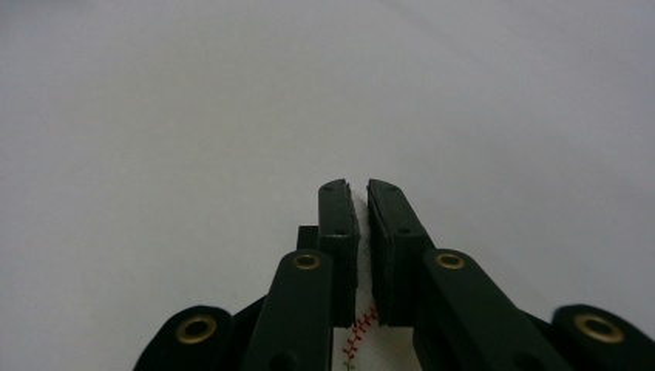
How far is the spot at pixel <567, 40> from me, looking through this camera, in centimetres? 20.8 cm
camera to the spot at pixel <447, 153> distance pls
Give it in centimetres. 17.0 cm
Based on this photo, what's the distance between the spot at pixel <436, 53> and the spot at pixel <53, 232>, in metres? 0.229 m
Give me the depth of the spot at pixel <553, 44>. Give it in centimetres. 20.7 cm
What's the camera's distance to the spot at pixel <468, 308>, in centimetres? 5.8 cm
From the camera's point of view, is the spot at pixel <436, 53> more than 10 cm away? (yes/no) yes
